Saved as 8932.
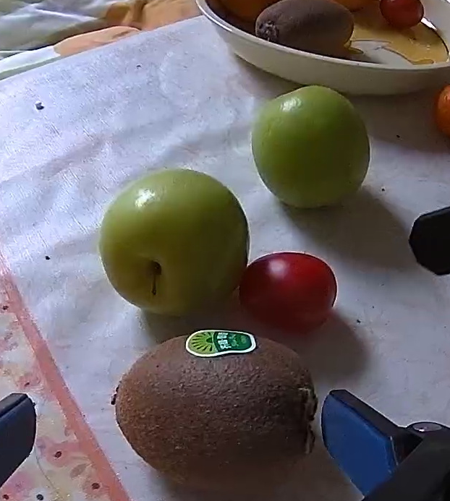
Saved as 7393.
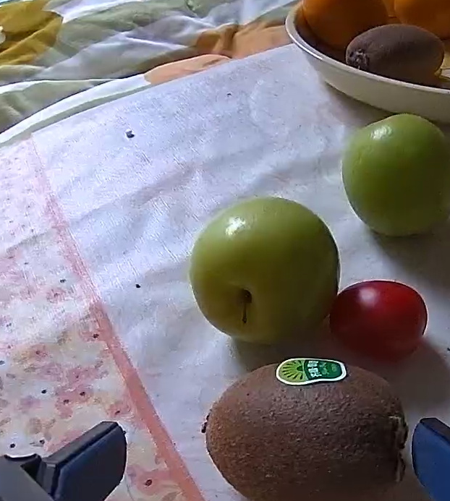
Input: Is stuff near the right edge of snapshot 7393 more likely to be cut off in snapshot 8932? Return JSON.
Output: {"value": "no"}
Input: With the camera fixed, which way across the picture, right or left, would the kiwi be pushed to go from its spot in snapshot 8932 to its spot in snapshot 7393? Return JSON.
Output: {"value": "right"}
